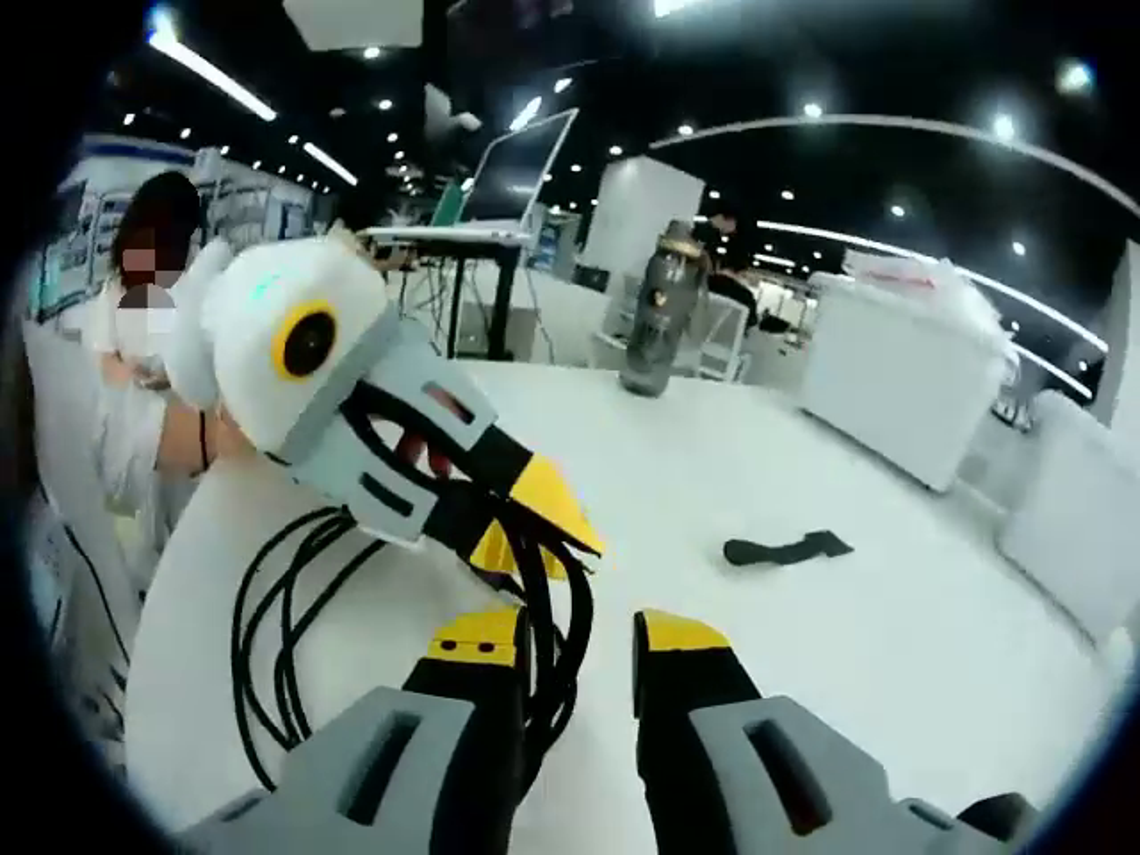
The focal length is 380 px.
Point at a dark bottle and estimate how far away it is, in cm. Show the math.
Pixel: (649, 339)
Edges: (638, 299), (691, 320)
Size in pixels = sqrt((691 - 638)^2 + (320 - 299)^2) = 57 px
Real size: about 7.6 cm
Depth = focal length * real size / size in pixels = 380 * 7.6 / 57 = 50.7 cm
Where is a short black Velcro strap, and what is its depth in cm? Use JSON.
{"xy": [782, 554], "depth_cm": 23.7}
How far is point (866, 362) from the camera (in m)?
0.511
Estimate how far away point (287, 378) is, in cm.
9.2
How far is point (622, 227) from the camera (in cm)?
417.4
